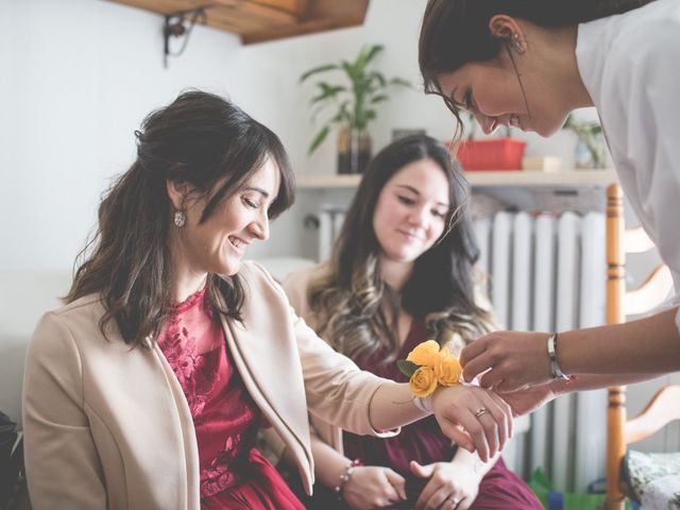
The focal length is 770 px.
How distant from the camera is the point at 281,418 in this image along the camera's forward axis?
1474 mm

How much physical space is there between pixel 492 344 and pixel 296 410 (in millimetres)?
473

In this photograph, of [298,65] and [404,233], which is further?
[298,65]

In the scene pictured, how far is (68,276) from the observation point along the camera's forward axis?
6.16 ft

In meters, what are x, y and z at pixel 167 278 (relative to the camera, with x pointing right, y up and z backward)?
(-0.31, -0.04, -1.40)

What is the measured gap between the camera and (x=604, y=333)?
3.53ft

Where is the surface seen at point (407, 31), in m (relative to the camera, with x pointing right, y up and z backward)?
(0.28, 0.92, -3.17)

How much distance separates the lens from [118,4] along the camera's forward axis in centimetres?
239

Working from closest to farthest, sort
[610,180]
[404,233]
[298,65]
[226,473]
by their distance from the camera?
1. [226,473]
2. [404,233]
3. [610,180]
4. [298,65]

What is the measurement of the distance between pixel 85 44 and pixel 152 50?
265mm

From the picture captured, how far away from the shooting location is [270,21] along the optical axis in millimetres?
2613

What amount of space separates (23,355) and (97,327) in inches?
15.6

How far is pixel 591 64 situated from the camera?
1042 mm

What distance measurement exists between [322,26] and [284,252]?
1.00 meters

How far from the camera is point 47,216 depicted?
2.26 meters

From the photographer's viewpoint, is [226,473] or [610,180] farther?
[610,180]

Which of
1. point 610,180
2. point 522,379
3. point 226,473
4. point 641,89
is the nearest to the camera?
point 641,89

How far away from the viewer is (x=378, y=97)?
122 inches

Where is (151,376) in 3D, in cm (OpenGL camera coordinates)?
(-32, -21, -131)

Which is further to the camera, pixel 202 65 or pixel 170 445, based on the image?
pixel 202 65

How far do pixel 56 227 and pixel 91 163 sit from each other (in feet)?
0.76

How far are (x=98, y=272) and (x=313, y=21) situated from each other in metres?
1.52

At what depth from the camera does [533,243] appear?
2.84 meters
